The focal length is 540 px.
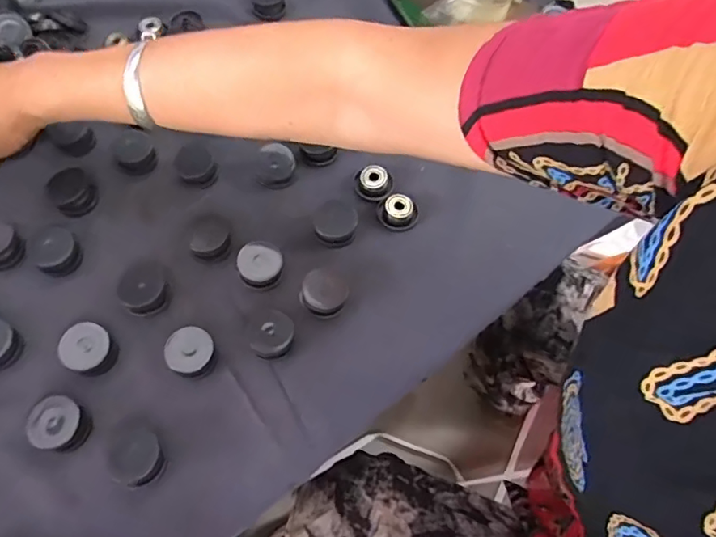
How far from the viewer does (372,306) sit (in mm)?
402

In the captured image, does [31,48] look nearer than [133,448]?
No

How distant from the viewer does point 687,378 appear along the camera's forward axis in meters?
0.217

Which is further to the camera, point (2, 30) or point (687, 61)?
point (2, 30)

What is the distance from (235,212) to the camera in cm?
43.4

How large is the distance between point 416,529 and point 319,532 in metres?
0.070

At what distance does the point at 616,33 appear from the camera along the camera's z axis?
8.51 inches

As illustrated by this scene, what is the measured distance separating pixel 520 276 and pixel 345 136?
0.181m

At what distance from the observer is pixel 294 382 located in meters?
0.375

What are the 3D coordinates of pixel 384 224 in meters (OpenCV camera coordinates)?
(0.021, -0.035, 0.433)

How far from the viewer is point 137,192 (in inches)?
17.10

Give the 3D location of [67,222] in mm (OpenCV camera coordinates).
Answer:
(-232, -36, 420)

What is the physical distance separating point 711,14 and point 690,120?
37 millimetres

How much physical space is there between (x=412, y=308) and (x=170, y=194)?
21.6cm

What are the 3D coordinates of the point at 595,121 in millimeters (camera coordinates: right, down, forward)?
(96, -60, 225)

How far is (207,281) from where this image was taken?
40.0cm

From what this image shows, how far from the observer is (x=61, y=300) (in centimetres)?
39.1

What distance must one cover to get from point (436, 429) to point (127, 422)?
0.587 meters

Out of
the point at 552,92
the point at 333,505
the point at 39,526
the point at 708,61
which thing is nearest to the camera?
the point at 708,61

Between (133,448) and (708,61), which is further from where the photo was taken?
(133,448)

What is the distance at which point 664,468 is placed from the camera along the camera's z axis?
238 mm

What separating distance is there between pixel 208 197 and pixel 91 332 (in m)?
0.139

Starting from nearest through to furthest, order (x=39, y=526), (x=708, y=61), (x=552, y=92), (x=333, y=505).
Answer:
(x=708, y=61) < (x=552, y=92) < (x=39, y=526) < (x=333, y=505)
